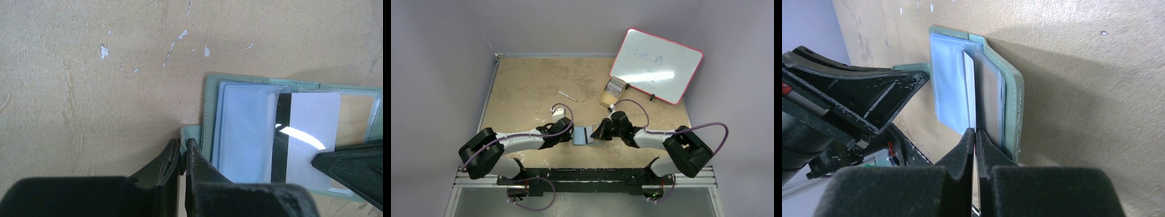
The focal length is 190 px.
How far does the TCP still need to travel forward to reach the level of the white credit card located at (314, 122)? Answer: The approach-axis offset between the TCP and the white credit card located at (314, 122) is 2 cm.
Compared with the jaws, is the white credit card located at (314, 122) on the left or the right? Answer: To center on the white credit card located at (314, 122), the arm must translate right.
